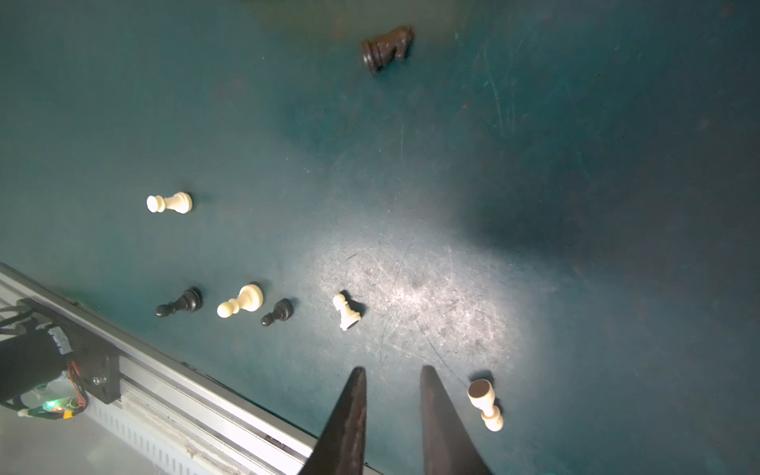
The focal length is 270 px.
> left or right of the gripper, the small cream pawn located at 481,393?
right
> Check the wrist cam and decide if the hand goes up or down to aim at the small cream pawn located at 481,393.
down
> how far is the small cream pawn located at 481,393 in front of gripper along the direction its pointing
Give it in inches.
1.9
